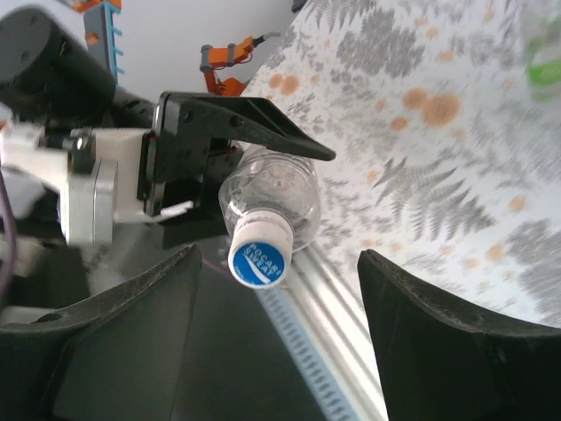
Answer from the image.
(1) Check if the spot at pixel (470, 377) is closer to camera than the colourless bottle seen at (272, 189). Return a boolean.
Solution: True
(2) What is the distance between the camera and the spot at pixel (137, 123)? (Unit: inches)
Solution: 10.4 inches or so.
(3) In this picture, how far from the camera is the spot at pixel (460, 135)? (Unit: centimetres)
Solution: 43.3 centimetres, roughly.
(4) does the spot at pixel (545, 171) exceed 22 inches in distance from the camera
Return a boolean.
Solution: False
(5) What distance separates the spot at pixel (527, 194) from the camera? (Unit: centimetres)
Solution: Roughly 37.6 centimetres from the viewpoint.
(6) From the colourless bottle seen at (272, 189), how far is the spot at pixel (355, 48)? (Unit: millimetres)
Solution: That's roughly 451 millimetres.
